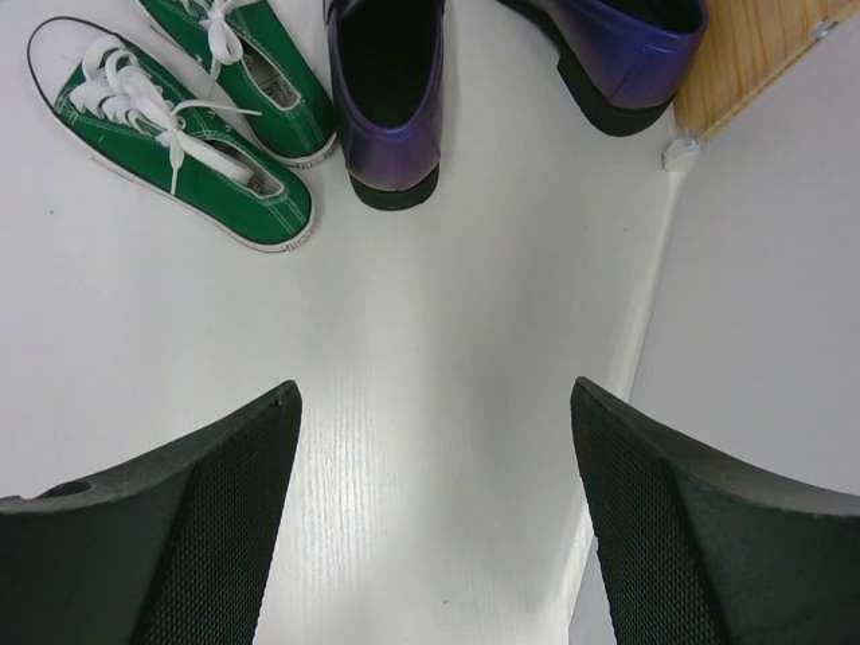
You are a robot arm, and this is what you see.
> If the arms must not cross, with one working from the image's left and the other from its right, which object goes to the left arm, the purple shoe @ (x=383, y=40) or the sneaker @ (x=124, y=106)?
the sneaker
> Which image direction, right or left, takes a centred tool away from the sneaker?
right
